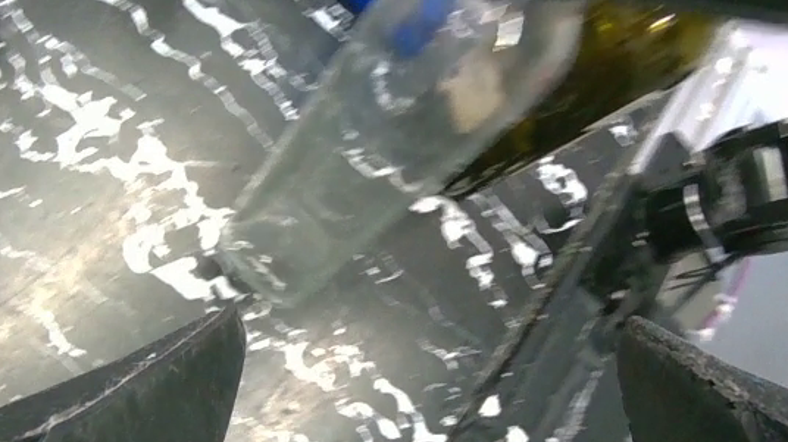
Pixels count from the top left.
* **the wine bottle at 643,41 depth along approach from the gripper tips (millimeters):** 168
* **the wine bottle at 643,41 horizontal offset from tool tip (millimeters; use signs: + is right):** 94
